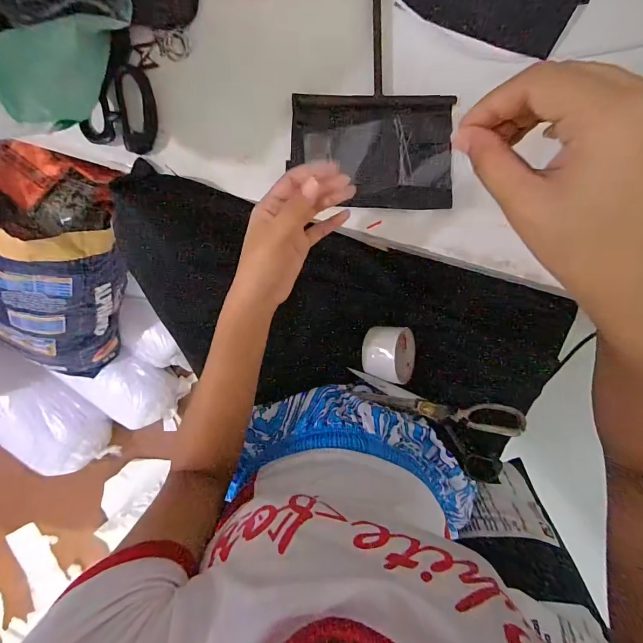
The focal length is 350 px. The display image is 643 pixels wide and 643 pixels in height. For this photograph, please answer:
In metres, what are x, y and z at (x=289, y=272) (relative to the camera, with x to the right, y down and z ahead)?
(-0.030, -0.046, 0.331)

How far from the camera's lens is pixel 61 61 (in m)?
0.331

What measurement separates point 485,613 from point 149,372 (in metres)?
1.237

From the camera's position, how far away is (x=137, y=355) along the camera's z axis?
1.204 metres

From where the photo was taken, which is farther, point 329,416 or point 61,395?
point 61,395

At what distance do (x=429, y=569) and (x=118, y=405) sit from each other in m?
1.212

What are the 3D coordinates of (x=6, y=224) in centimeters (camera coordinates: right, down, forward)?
(-65.6, -20.1, 73.5)

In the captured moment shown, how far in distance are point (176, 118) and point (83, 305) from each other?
628 millimetres

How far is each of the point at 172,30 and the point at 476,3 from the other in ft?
1.144

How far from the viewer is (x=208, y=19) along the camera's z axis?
40.2 cm

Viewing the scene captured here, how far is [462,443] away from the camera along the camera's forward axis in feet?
1.576

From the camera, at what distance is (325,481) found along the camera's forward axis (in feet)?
1.248

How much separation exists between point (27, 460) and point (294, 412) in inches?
49.23

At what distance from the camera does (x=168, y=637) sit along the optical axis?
17.4 cm

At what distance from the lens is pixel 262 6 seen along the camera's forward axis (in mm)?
395

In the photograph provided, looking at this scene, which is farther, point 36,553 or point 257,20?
point 36,553

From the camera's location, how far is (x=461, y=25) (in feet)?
1.312

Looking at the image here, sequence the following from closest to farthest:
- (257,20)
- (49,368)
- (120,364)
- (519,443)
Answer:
(257,20)
(519,443)
(49,368)
(120,364)

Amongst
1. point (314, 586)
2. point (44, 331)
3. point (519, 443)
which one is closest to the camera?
point (314, 586)

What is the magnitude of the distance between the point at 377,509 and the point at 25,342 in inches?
40.47

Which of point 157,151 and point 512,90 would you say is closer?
point 512,90

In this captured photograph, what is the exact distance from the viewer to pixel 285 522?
24.5 centimetres

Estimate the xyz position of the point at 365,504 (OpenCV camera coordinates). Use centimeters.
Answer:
(4.4, 18.5, 35.7)
